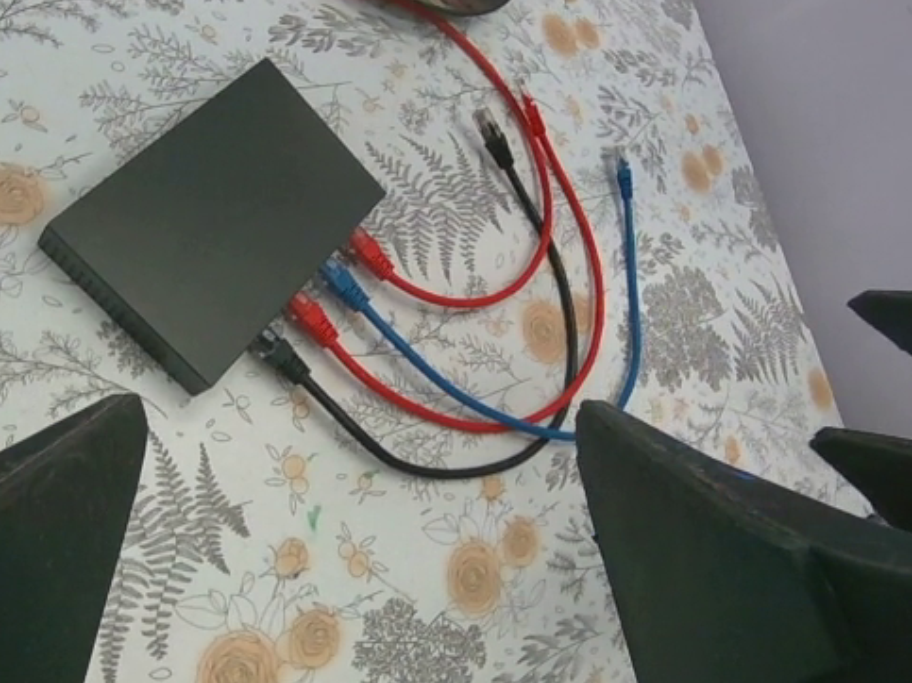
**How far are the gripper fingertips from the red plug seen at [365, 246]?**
Approx. 11 inches.

